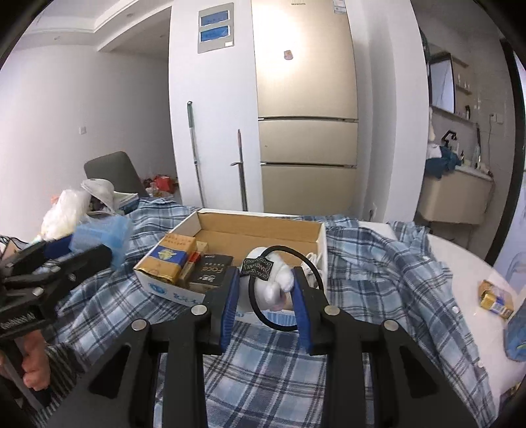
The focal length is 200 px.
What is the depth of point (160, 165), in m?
3.093
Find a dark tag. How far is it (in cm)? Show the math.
Pixel: (260, 266)
Endpoints: (242, 264), (270, 270)
Size in the image = √((270 - 242)² + (270 - 264)²) = 29 px
Physical size ≈ 1.8 cm
Distance from the camera = focal length · physical size / size in the image = 200 · 1.8 / 29 = 12.4 cm
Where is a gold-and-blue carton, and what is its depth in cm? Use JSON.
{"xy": [165, 263], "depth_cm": 23.7}
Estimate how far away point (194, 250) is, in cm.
28.4
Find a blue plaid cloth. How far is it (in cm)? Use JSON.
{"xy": [263, 382], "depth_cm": 14.3}
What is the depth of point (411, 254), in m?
0.234
